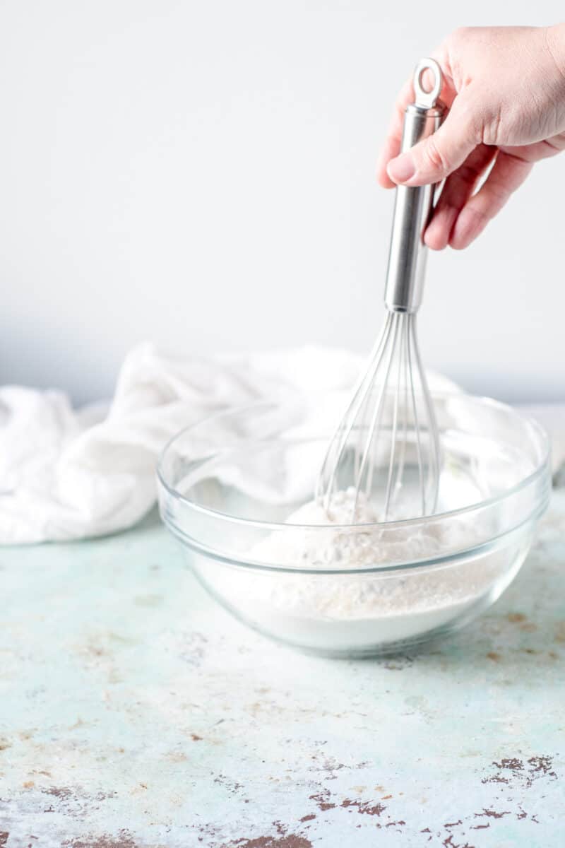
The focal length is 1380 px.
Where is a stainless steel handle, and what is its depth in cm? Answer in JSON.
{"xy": [413, 201], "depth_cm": 72.0}
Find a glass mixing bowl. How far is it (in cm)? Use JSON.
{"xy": [357, 560], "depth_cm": 69.5}
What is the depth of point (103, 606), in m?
0.816
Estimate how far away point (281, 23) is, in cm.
99.5
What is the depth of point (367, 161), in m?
1.027
